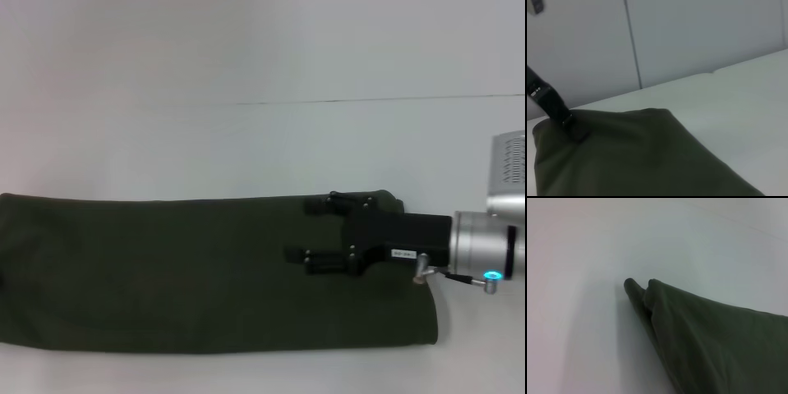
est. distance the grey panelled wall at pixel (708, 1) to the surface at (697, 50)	4.4 in
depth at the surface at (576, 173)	19.6 in
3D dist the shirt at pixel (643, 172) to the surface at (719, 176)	3.6 in
